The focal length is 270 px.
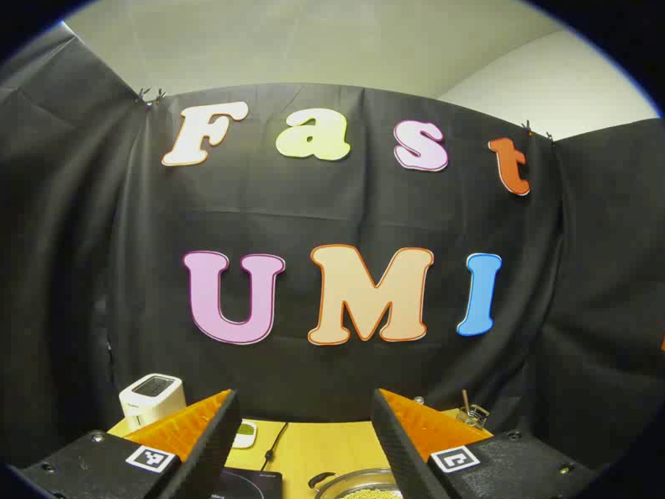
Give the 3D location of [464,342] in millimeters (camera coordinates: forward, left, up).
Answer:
(753, -439, -327)

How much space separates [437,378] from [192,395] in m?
0.775

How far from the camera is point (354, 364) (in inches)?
27.64

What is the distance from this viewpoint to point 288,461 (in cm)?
45.7

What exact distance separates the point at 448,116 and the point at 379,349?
3.187ft

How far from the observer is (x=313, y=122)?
770mm

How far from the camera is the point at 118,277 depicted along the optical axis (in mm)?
630

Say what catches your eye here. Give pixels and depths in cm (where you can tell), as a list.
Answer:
- dark cable (276, 446)
- small glass (473, 412)
- small white appliance (151, 398): 43.1 cm
- dark handle (319, 478)

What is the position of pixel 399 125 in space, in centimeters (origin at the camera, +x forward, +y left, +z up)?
(79.7, -23.2, 47.3)

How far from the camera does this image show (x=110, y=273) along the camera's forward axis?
0.629 meters

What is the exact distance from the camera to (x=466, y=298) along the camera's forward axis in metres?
0.762

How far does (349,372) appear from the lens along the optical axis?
698 mm

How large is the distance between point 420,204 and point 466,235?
0.188 meters

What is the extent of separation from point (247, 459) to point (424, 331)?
628 mm

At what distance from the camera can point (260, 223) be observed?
699 millimetres
